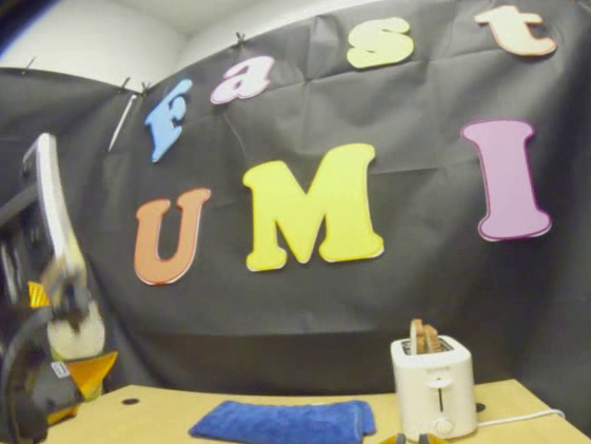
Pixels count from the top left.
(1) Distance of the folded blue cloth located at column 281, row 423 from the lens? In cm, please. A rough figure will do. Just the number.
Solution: 54
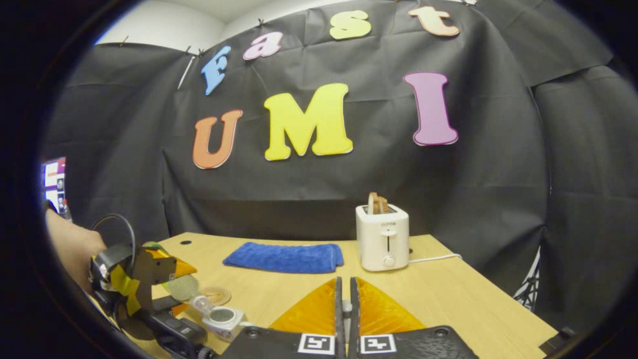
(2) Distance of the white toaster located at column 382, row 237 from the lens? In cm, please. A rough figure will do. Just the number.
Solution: 45
